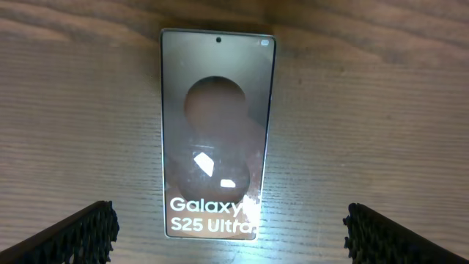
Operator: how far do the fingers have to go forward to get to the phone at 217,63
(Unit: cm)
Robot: 9
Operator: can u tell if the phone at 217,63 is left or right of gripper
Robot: left
